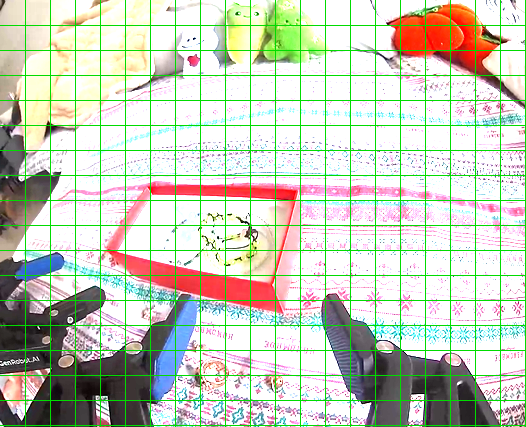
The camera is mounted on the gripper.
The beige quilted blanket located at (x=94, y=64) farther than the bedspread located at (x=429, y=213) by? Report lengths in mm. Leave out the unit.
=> 461
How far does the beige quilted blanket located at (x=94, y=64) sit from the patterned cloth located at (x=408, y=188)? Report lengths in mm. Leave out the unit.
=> 1097
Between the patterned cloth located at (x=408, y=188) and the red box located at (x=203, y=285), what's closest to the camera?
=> red box
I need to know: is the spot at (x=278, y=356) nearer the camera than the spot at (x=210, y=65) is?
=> Yes
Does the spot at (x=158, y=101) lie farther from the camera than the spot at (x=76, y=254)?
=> Yes
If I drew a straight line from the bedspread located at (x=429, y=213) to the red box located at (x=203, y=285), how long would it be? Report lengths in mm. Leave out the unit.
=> 233
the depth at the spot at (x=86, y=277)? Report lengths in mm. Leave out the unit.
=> 255
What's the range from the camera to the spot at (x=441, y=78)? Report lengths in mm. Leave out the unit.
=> 306
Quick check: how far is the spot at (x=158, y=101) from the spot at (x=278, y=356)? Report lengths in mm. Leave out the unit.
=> 552
